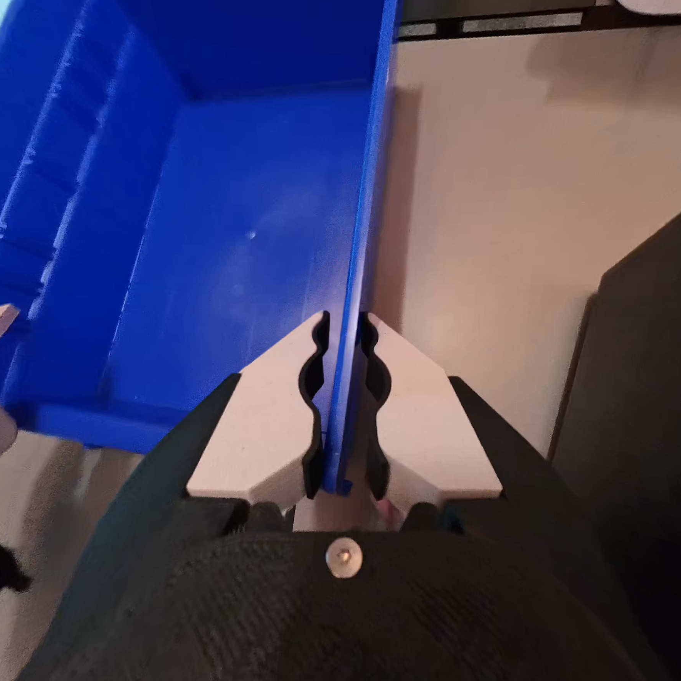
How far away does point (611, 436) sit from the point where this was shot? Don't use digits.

one hundred seven millimetres

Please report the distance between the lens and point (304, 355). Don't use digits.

one hundred two millimetres

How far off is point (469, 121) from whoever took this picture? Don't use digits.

two hundred fifteen millimetres

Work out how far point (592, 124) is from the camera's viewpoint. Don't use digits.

one hundred ninety-two millimetres

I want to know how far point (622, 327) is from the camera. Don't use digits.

one hundred twenty-one millimetres

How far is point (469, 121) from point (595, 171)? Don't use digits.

eighty-six millimetres

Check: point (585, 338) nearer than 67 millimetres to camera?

no

